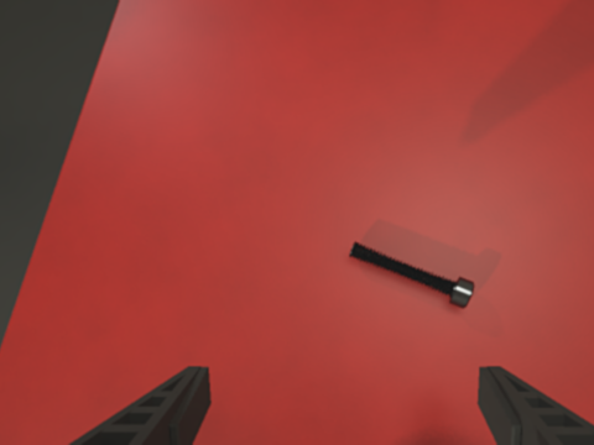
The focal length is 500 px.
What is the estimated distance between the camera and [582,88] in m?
0.225

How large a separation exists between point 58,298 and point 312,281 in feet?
0.402

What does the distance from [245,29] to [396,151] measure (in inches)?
4.05

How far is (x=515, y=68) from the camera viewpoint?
0.763ft

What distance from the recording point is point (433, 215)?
224 millimetres

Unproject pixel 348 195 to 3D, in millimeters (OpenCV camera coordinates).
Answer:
(24, -12, 233)

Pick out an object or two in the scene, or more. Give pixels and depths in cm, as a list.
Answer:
- bolt (443, 284): 20.9 cm

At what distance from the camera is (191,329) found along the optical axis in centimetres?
23.2

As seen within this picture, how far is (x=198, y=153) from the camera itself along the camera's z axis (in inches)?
9.84

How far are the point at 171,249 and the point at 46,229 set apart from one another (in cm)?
6.6

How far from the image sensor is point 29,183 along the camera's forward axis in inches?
51.47

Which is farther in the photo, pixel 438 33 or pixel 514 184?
pixel 438 33

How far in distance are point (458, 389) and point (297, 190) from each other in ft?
0.370

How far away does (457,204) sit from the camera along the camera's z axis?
224 millimetres

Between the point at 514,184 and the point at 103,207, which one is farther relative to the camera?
the point at 103,207

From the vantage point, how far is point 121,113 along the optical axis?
26.2 centimetres

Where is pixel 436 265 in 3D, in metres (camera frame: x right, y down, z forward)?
(0.062, 0.019, 0.219)
